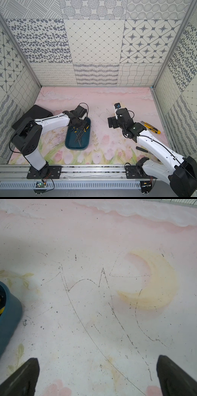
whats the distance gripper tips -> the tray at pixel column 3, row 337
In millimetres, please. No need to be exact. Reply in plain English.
225 millimeters from the fingertips.
